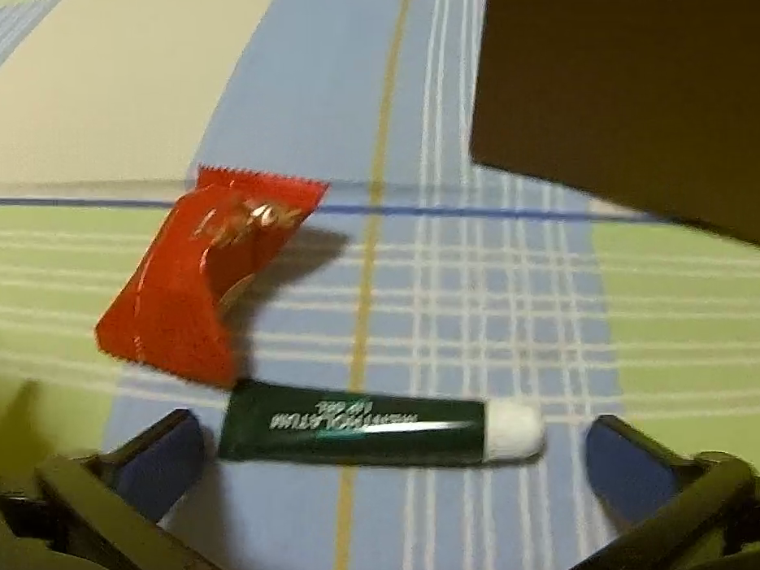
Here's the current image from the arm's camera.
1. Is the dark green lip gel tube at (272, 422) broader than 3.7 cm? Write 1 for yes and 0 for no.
0
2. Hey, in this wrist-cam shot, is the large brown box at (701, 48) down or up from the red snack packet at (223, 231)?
up
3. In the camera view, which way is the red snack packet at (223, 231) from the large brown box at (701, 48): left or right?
left
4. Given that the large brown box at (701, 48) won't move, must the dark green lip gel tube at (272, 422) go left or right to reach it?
right
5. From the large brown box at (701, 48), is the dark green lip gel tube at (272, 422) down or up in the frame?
down
